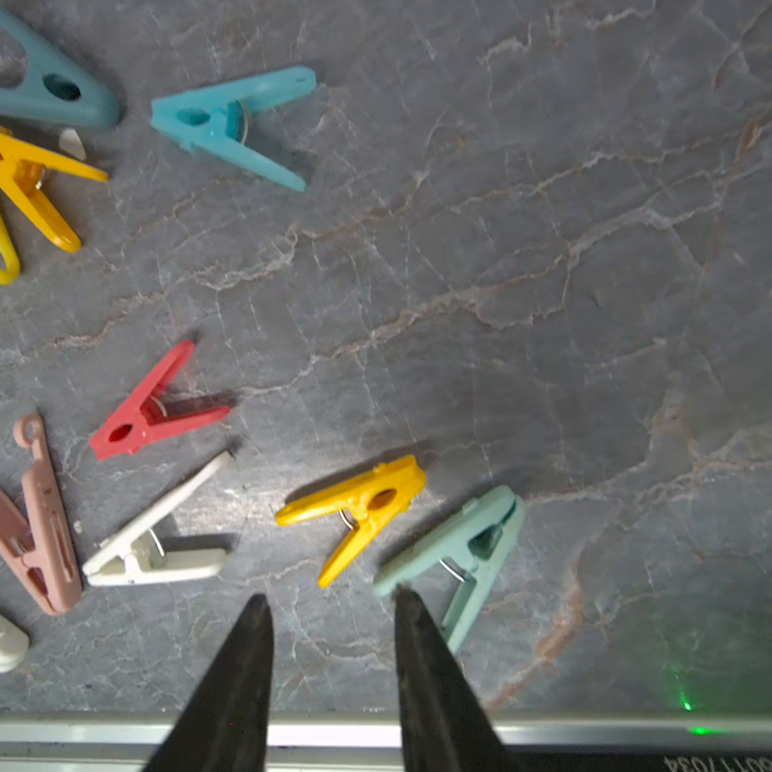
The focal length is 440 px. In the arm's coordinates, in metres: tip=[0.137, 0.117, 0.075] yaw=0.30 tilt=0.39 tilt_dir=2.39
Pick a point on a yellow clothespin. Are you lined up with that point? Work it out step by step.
Yellow clothespin: pixel (378, 494)
Where the gripper would land: (360, 510)
Error right in the image ≈ 0.005 m
Error up in the image ≈ 0.004 m
Image right, in the arm's axes = (cos(yaw), sin(yaw)) = (cos(0.30), sin(0.30)) = (0.955, 0.296)
Image up, in the arm's axes = (-sin(yaw), cos(yaw)) = (-0.296, 0.955)
Move = error right × image right + error up × image up = 0.005 × (0.955, 0.296) + 0.004 × (-0.296, 0.955) = (0.004, 0.005) m
New position = tip + move = (0.137, 0.117) + (0.004, 0.005) = (0.141, 0.122) m
Length of the move = √(0.004² + 0.005²) = 0.006 m
Lined up (within 0.02 m)? 0.006 < 0.02, so yes
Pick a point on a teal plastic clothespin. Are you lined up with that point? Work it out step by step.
Teal plastic clothespin: pixel (61, 94)
Where the gripper would land: (360, 510)
Error right in the image ≈ -0.108 m
Error up in the image ≈ 0.135 m
Image right, in the arm's axes = (cos(yaw), sin(yaw)) = (cos(0.30), sin(0.30)) = (0.955, 0.296)
Image up, in the arm's axes = (-sin(yaw), cos(yaw)) = (-0.296, 0.955)
Move = error right × image right + error up × image up = -0.108 × (0.955, 0.296) + 0.135 × (-0.296, 0.955) = (-0.143, 0.097) m
New position = tip + move = (0.137, 0.117) + (-0.143, 0.097) = (-0.006, 0.214) m
Length of the move = √((-0.143)² + 0.097²) = 0.173 m
Lined up (within 0.02 m)? 0.173 ≥ 0.02, so no
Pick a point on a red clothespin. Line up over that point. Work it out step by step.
Red clothespin: pixel (138, 424)
Where the gripper would land: (360, 510)
Error right in the image ≈ -0.083 m
Error up in the image ≈ 0.025 m
Image right, in the arm's axes = (cos(yaw), sin(yaw)) = (cos(0.30), sin(0.30)) = (0.955, 0.296)
Image up, in the arm's axes = (-sin(yaw), cos(yaw)) = (-0.296, 0.955)
Move = error right × image right + error up × image up = -0.083 × (0.955, 0.296) + 0.025 × (-0.296, 0.955) = (-0.087, -0.001) m
New position = tip + move = (0.137, 0.117) + (-0.087, -0.001) = (0.050, 0.116) m
Length of the move = √((-0.087)² + (-0.001)²) = 0.087 m
Already lined up (within 0.02 m)? 0.087 ≥ 0.02, so no
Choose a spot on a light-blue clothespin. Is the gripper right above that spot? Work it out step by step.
Light-blue clothespin: pixel (202, 116)
Where the gripper would land: (360, 510)
Error right in the image ≈ -0.056 m
Error up in the image ≈ 0.125 m
Image right, in the arm's axes = (cos(yaw), sin(yaw)) = (cos(0.30), sin(0.30)) = (0.955, 0.296)
Image up, in the arm's axes = (-sin(yaw), cos(yaw)) = (-0.296, 0.955)
Move = error right × image right + error up × image up = -0.056 × (0.955, 0.296) + 0.125 × (-0.296, 0.955) = (-0.090, 0.103) m
New position = tip + move = (0.137, 0.117) + (-0.090, 0.103) = (0.047, 0.220) m
Length of the move = √((-0.090)² + 0.103²) = 0.137 m
Lined up (within 0.02 m)? 0.137 ≥ 0.02, so no
